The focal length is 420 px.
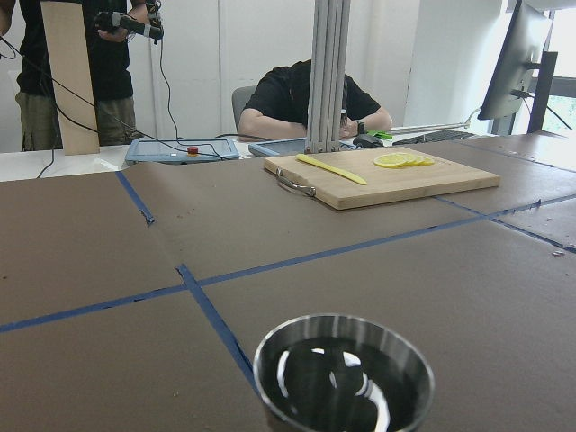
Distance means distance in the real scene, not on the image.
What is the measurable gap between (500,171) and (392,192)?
335mm

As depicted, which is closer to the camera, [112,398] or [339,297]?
[112,398]

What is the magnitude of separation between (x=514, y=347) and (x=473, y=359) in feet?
0.129

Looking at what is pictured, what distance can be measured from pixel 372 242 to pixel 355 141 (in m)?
1.042

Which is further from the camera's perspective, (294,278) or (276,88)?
(276,88)

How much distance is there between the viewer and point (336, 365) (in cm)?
27.9

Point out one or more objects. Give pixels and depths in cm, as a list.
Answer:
- steel jigger (343, 379): 26.8 cm

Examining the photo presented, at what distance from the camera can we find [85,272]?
15.11 inches

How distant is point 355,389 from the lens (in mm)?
261

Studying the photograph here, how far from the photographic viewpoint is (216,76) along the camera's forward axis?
8.637ft

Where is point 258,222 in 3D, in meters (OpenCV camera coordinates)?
(-0.036, 0.005, 0.511)

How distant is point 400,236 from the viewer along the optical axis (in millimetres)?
491

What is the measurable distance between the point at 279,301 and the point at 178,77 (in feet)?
8.033

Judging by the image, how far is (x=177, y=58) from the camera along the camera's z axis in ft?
8.143

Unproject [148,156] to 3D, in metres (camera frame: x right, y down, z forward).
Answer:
(-0.369, -0.164, 1.100)

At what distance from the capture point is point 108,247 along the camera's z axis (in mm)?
435

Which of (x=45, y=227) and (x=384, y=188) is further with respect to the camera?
(x=384, y=188)

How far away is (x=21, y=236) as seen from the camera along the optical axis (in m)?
0.448
